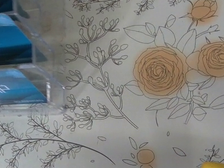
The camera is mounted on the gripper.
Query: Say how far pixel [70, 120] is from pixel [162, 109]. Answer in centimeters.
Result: 7.4
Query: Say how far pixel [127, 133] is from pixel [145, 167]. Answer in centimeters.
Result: 2.8
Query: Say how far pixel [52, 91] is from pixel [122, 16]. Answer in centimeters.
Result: 8.5
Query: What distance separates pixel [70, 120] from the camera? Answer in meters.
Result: 0.177
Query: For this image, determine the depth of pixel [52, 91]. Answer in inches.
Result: 7.2
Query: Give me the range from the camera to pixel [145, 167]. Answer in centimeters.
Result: 16.4
